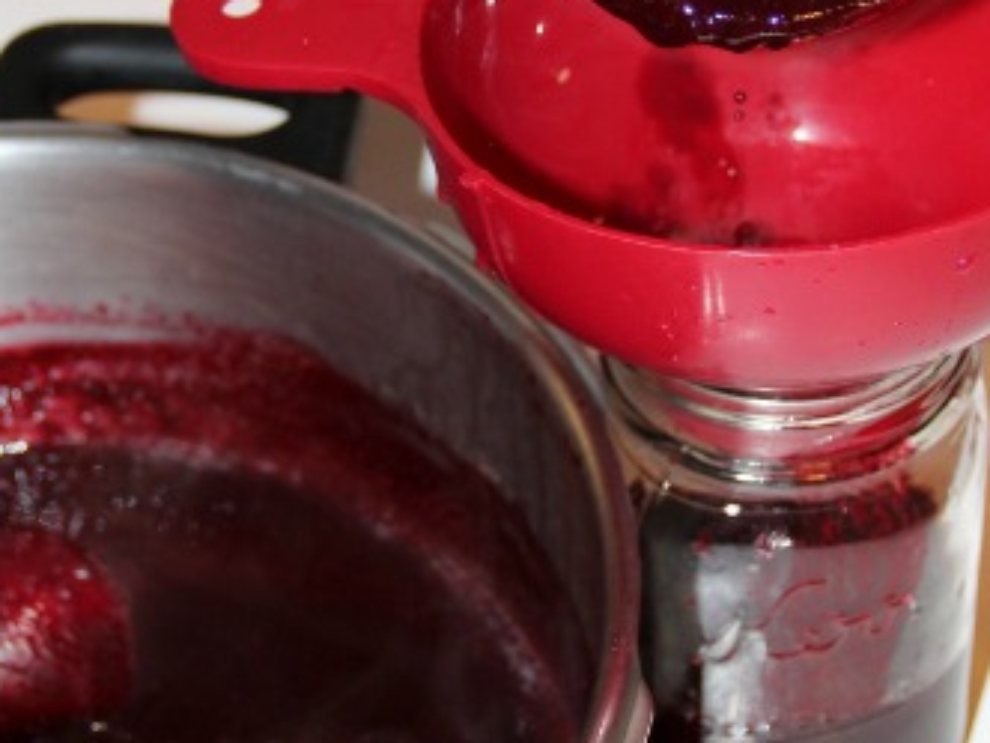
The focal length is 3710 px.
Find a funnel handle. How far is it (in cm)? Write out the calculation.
Location: (317, 19)
Opposite edges: (174, 28), (424, 10)
Size in pixels = √((424 - 174)² + (28 - 10)²) = 251 px
Physical size ≈ 4.9 cm
Depth = focal length × physical size / size in pixels = 3710 × 4.9 / 251 = 72.4 cm
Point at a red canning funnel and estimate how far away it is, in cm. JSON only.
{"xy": [729, 141], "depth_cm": 78.1}
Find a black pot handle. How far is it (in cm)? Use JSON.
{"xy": [153, 70], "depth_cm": 85.6}
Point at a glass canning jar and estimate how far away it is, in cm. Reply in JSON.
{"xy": [803, 595], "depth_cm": 73.6}
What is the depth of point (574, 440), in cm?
72.4
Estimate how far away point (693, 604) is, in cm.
74.1
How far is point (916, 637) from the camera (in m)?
0.746
